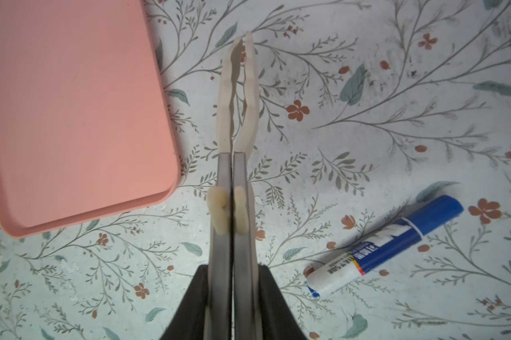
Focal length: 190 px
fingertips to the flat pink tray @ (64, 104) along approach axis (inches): 7.1
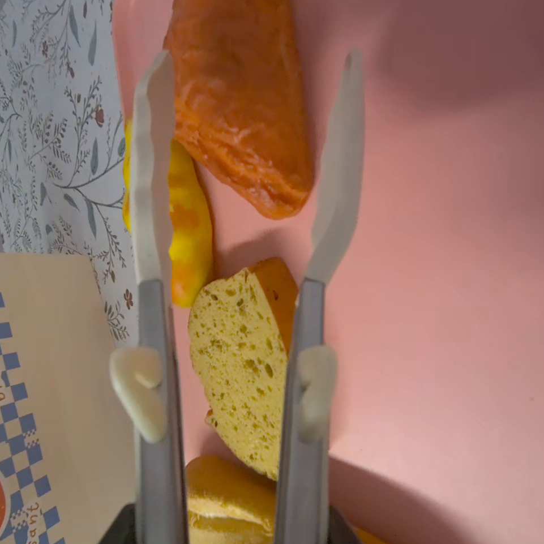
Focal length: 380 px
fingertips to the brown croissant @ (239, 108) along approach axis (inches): 4.8
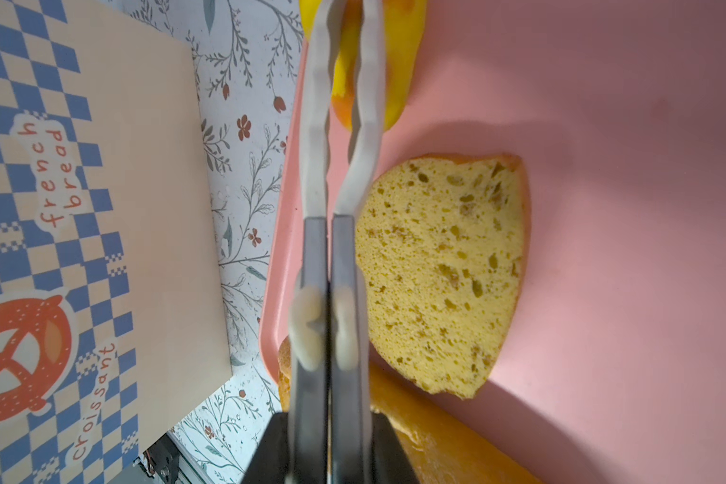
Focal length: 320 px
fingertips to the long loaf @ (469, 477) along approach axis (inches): 1.0
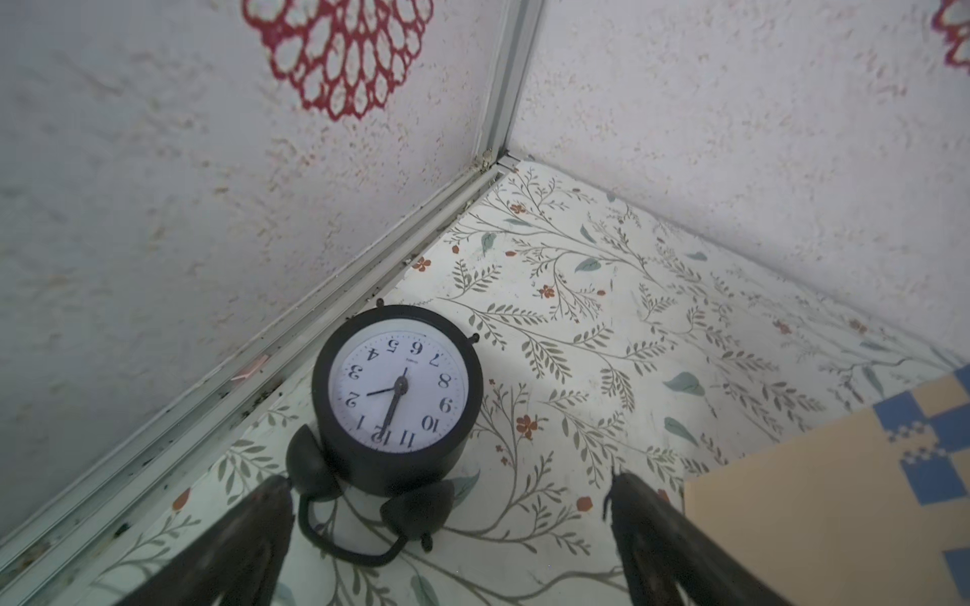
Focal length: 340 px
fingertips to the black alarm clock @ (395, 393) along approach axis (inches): 2.9
